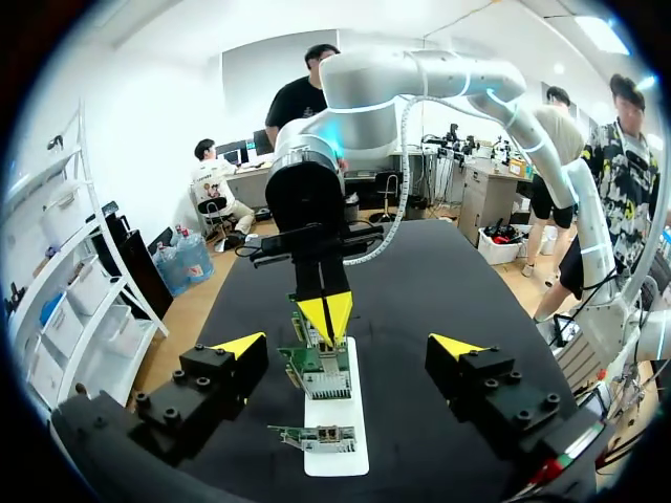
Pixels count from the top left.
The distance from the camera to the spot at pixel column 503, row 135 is 7 ft.
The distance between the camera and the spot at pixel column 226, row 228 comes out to 7 ft.
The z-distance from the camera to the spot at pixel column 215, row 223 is 7 ft.
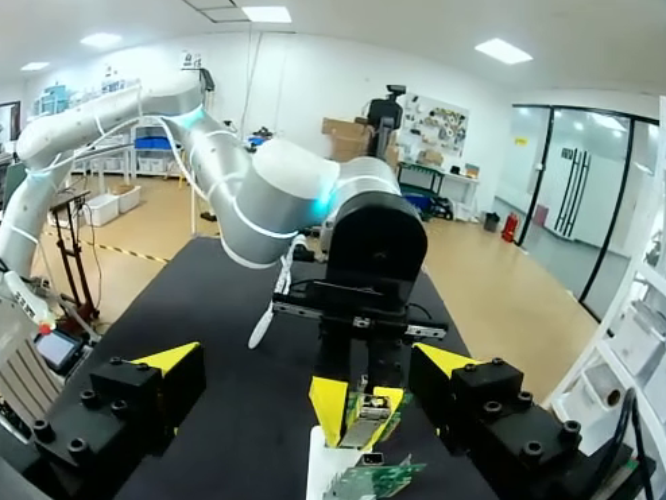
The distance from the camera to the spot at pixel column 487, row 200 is 15 ft.
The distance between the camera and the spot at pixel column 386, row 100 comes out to 7 ft.
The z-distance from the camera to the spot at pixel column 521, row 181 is 12 ft.
